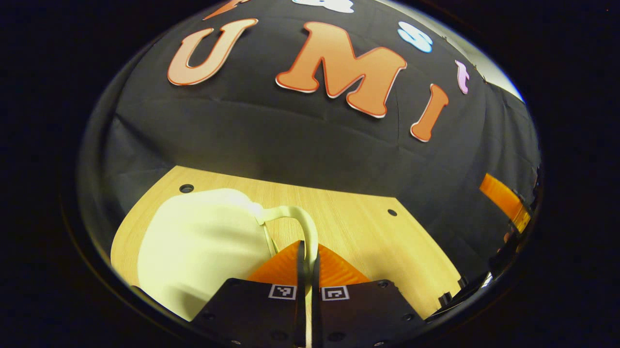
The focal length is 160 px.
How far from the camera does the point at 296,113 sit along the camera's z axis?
0.424m

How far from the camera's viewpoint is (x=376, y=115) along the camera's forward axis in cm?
45.6

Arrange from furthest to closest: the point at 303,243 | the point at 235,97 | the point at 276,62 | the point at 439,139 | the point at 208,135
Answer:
the point at 439,139
the point at 208,135
the point at 235,97
the point at 276,62
the point at 303,243

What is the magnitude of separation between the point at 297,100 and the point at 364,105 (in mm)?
213

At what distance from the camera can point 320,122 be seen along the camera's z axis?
0.454 meters

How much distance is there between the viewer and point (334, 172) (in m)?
0.608

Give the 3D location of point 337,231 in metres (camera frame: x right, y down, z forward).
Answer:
(0.089, 0.197, 0.467)

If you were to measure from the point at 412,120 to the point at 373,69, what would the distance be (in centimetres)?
28.6

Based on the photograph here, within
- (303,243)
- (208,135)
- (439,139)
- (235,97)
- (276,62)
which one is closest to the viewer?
(303,243)

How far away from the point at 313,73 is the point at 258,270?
18.73 inches

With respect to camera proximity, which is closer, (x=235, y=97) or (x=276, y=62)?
(x=276, y=62)

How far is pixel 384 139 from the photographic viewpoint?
21.21 inches

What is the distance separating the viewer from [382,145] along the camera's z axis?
55.6 centimetres

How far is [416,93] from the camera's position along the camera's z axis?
0.401 meters

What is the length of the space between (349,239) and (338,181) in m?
0.288

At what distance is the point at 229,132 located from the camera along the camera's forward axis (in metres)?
0.427

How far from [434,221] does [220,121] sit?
141.3 cm

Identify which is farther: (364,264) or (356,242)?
(356,242)

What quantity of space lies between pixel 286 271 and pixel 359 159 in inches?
22.07

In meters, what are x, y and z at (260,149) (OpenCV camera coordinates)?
(-0.165, -0.106, 0.491)

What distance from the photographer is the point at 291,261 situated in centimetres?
10.0

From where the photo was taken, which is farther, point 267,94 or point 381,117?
point 381,117

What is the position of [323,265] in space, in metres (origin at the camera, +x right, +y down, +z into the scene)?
(0.010, 0.072, 0.094)
